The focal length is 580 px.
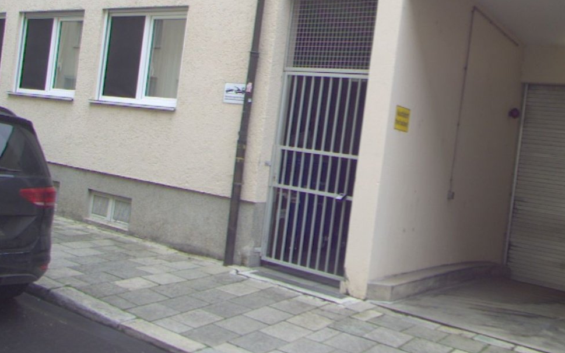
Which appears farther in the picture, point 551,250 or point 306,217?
point 551,250

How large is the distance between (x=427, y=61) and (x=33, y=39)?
22.8 feet

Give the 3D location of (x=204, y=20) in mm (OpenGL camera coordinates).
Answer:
(-980, 1943, -7564)

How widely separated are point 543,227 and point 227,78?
573cm

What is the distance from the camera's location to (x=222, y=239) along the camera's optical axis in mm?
7192

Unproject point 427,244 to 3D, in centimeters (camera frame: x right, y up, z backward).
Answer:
(178, -81, -690)

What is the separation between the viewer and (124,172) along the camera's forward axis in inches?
330

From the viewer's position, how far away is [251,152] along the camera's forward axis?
22.8 ft

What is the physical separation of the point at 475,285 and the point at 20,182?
18.2 feet

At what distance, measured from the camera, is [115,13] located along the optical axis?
29.1 feet

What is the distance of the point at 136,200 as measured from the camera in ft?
27.0

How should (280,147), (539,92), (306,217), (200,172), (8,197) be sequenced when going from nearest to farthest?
(8,197)
(280,147)
(200,172)
(306,217)
(539,92)

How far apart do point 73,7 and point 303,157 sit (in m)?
4.32

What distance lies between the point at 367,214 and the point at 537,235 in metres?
4.73

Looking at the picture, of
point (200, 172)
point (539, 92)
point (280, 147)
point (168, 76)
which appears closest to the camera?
point (280, 147)

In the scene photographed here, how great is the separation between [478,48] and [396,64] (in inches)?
91.4

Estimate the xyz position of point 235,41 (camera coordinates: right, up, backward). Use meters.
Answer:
(-0.56, 1.60, -7.18)

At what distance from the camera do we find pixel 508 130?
8942mm

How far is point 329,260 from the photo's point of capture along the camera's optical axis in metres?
7.90

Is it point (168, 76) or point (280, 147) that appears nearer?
point (280, 147)

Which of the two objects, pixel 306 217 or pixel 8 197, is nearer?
pixel 8 197

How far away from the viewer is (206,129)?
7.44 metres

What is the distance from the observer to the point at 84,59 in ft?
29.7
